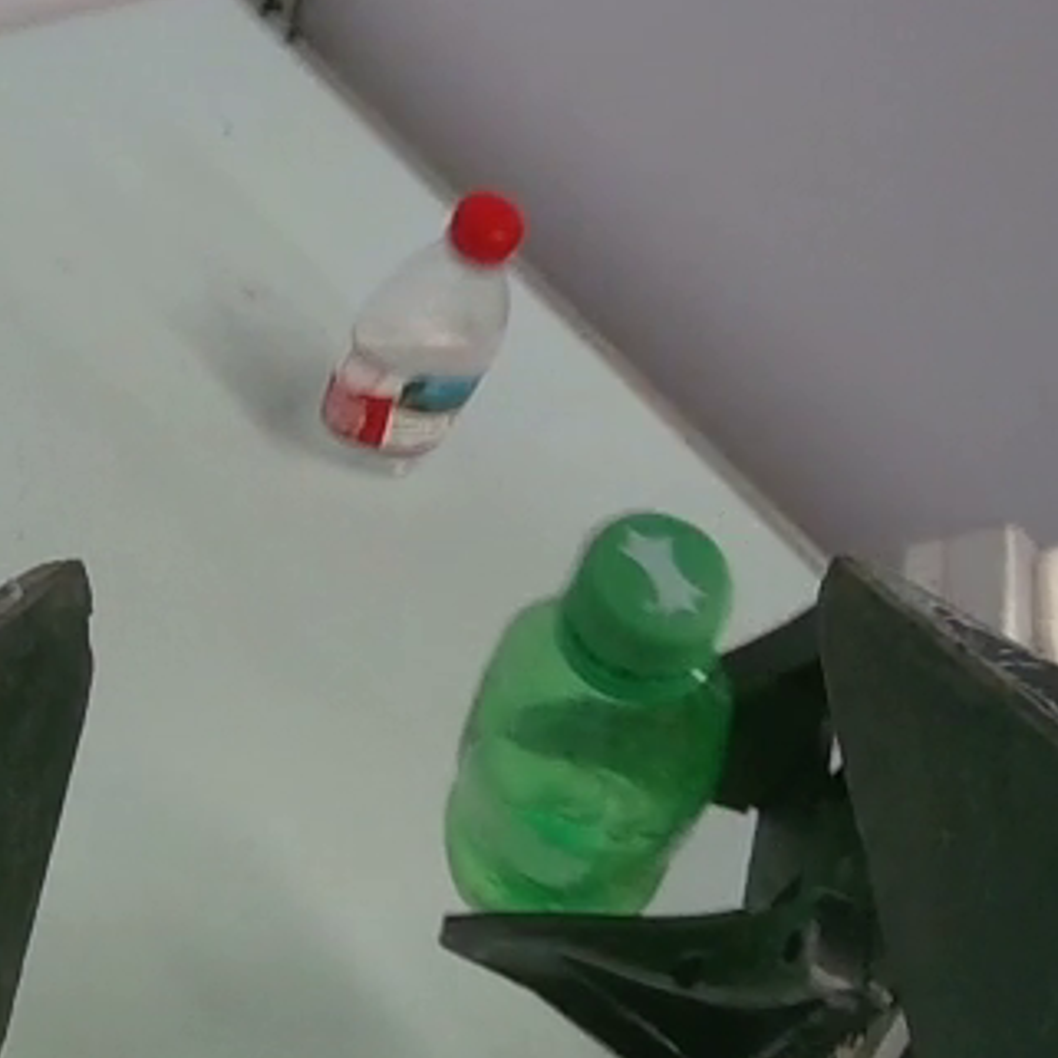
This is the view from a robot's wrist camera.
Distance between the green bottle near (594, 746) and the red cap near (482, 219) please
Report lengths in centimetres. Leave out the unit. 34.5
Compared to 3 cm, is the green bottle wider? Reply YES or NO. YES
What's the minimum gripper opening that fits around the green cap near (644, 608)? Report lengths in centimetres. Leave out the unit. 2.9
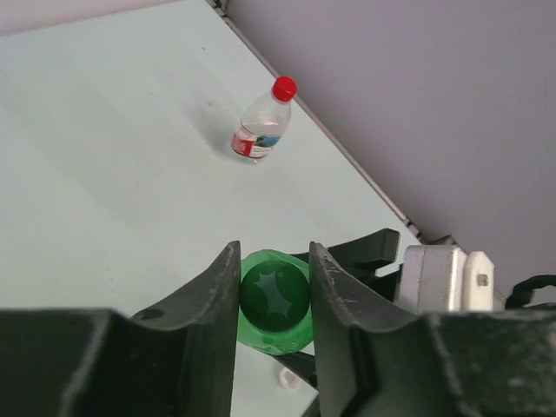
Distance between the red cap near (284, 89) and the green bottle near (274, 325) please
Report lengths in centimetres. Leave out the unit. 38.1
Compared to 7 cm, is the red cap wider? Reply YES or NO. NO
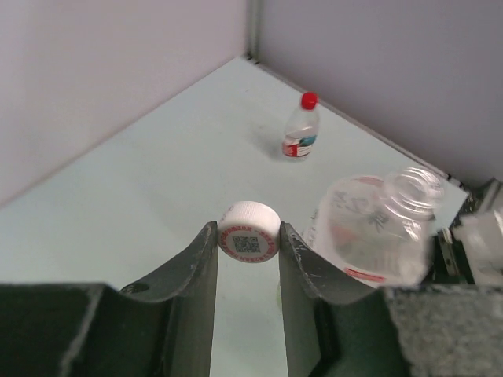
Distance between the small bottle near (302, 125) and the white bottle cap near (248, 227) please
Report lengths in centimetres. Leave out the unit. 52.2
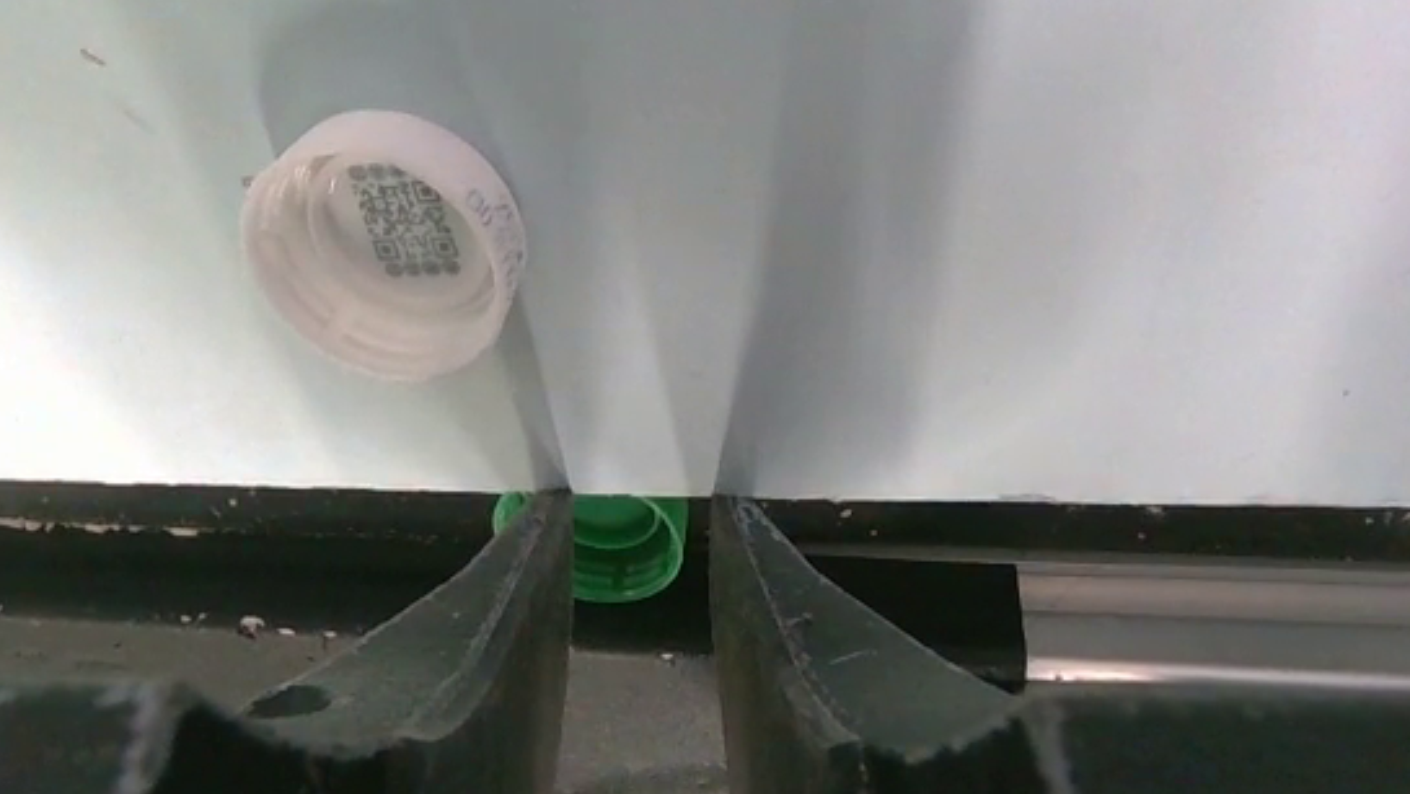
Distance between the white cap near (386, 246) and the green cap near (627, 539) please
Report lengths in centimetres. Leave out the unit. 6.3
